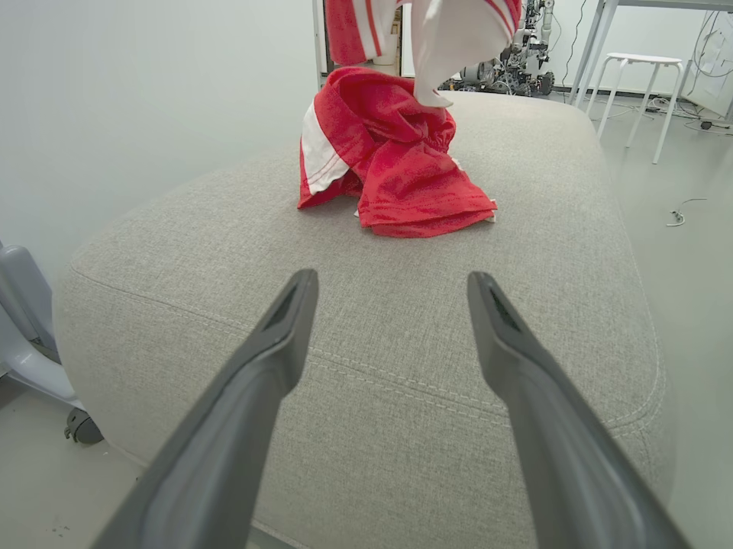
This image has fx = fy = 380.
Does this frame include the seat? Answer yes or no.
yes
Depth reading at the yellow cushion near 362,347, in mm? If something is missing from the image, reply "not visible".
not visible
